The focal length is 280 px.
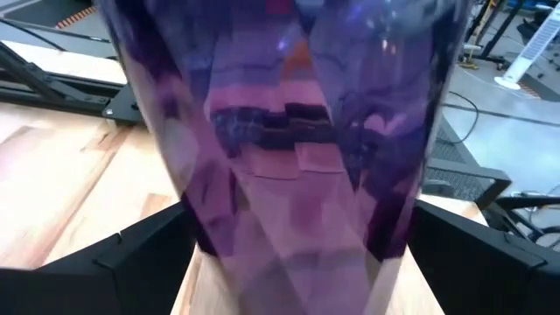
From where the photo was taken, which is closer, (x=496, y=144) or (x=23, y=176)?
(x=23, y=176)

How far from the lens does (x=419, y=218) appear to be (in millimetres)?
95

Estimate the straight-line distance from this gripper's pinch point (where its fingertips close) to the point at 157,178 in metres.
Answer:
0.308

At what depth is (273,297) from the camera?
0.095 meters

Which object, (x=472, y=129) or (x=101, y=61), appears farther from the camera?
(x=472, y=129)

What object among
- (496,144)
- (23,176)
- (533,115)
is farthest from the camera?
(533,115)

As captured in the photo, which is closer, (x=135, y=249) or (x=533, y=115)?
(x=135, y=249)

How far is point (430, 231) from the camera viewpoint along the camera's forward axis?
9.0 cm

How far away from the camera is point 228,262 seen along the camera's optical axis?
91 mm

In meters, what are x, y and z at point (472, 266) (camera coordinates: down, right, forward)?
(0.028, 0.051, 0.074)

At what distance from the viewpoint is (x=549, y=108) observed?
9.898ft

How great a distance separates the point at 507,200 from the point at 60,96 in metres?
0.915

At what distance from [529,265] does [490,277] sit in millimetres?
11

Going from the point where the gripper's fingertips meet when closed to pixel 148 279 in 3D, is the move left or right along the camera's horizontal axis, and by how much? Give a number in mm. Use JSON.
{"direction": "left", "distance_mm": 43}

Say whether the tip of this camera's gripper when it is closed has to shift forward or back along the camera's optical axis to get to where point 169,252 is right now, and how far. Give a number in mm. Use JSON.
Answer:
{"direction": "back", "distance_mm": 27}

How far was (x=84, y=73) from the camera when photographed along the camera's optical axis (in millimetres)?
506

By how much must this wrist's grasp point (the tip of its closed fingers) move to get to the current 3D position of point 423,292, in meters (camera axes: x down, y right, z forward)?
(0.058, 0.074, 0.053)

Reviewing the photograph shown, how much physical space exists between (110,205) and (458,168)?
351mm

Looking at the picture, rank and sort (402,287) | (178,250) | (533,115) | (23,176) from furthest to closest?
(533,115), (23,176), (402,287), (178,250)

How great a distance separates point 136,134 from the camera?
42.0 centimetres

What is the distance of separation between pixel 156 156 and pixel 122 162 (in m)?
0.043

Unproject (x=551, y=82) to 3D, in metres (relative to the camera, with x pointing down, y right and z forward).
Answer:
(-0.924, 3.301, 3.394)

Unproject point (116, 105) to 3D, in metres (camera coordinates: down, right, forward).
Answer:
(-0.081, -0.240, 0.421)

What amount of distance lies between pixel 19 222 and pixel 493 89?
12.952 ft

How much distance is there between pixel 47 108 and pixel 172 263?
1.550 ft

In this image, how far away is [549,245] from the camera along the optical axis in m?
1.411

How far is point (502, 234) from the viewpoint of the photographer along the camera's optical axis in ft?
0.246
